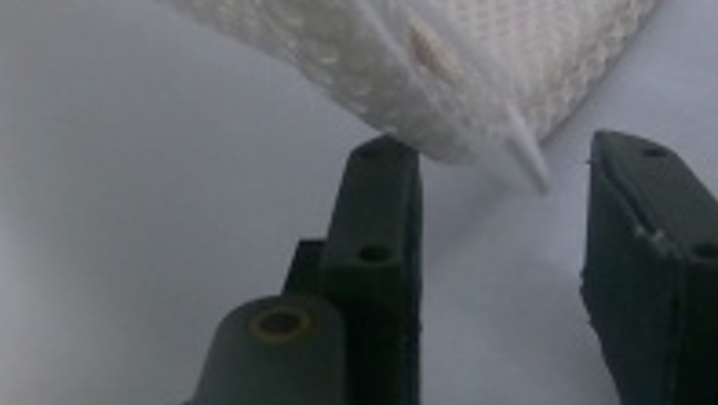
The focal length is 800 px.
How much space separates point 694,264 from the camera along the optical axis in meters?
0.069

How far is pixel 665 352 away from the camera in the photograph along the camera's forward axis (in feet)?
0.241

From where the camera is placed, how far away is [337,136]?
0.553 feet

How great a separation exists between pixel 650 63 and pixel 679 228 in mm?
88

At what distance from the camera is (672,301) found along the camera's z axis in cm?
7.1

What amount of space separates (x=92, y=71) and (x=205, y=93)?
0.112ft

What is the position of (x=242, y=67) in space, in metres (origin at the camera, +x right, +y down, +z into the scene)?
(-0.027, -0.032, 0.186)

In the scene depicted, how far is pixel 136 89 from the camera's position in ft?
0.631

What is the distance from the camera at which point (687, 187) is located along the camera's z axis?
83 mm

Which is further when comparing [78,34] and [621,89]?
[78,34]

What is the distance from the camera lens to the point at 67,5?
0.707ft

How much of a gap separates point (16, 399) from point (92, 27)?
0.095 m

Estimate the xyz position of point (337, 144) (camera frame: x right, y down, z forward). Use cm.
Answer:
(-0.4, -1.2, 16.8)

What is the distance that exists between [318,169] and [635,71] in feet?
0.221

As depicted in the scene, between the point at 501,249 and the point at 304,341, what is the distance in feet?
0.270

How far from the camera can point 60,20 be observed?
0.213 meters

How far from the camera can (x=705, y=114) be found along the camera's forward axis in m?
0.144

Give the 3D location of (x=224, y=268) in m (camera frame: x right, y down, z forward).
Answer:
(-0.026, 0.013, 0.161)

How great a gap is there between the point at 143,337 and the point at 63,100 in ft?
0.230
